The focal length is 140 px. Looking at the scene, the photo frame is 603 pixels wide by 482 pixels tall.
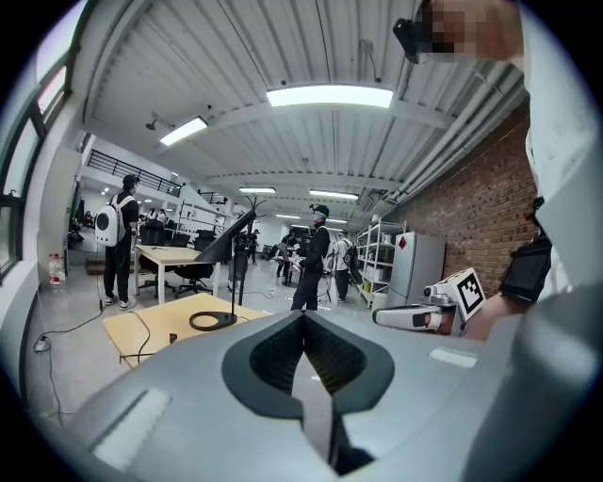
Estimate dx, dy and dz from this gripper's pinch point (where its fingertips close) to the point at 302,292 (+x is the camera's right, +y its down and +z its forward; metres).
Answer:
(0.021, 0.625, 1.685)

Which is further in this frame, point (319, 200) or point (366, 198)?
point (319, 200)

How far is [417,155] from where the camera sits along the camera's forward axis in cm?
177.7

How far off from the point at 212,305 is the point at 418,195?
360.0 centimetres

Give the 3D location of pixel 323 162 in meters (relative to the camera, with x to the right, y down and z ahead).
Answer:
(0.476, -1.631, 2.708)

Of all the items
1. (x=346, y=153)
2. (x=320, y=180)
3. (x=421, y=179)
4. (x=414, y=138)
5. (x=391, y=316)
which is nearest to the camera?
(x=391, y=316)

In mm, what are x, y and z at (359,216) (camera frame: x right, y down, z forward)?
(2148, -870, 4934)

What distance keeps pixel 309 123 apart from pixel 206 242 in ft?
8.554

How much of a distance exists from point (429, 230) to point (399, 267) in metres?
0.968

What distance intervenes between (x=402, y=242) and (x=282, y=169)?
118.29 inches

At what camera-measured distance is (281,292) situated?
323.6 centimetres

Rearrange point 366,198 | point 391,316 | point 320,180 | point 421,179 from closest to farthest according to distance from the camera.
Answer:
1. point 391,316
2. point 421,179
3. point 320,180
4. point 366,198

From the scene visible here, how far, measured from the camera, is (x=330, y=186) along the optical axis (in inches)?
149.30

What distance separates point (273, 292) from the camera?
10.107 ft

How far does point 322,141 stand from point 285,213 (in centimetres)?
328.2

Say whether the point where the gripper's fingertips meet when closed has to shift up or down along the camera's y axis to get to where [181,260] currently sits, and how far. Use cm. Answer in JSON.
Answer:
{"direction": "down", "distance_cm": 17.9}

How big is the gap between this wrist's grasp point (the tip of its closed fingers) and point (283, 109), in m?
2.130

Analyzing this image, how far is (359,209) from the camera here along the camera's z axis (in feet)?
15.123

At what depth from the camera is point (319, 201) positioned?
483.2 cm

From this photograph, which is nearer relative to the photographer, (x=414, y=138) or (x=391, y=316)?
(x=391, y=316)

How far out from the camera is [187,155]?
103.60 inches

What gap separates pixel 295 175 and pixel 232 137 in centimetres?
167.6

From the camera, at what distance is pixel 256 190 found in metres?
3.825

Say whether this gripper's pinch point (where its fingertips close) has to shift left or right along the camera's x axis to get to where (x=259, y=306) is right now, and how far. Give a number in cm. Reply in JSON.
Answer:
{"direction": "left", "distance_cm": 74.3}

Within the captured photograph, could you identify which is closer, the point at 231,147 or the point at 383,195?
the point at 231,147

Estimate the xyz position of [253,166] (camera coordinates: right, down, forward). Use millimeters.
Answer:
(-1161, -1856, 3193)

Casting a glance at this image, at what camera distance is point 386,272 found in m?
3.274
